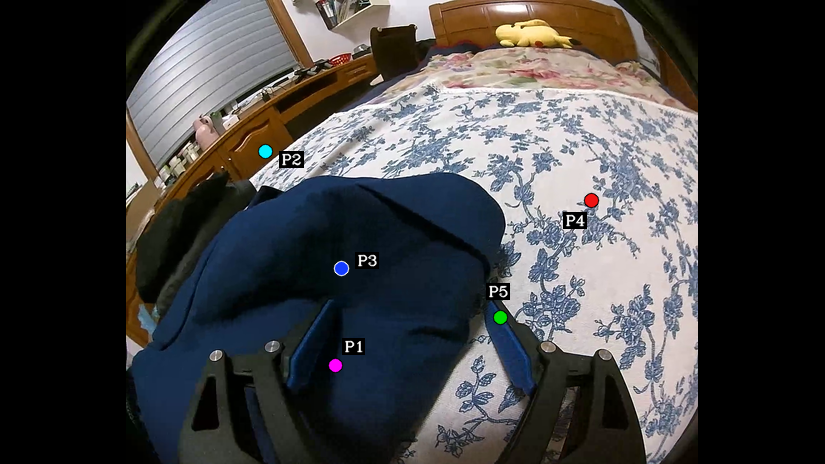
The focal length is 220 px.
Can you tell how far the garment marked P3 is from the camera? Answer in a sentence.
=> The camera sees the garment marked P3 at a depth of 10.0 cm.
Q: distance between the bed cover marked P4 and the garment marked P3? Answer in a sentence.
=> Measured in 3D, the distance from the bed cover marked P4 to the garment marked P3 is 16.4 cm.
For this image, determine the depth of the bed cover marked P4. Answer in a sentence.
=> The bed cover marked P4 has a depth from the camera of 11.5 cm.
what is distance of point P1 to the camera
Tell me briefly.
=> Point P1 appears at a camera distance of 8.1 cm.
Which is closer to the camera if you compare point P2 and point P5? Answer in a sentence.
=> Comparing how far point P2 and point P5 are from the camera, the nearer is point P5.
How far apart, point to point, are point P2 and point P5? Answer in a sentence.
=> Taking depth into account, point P2 and point P5 are 129.0 cm apart.
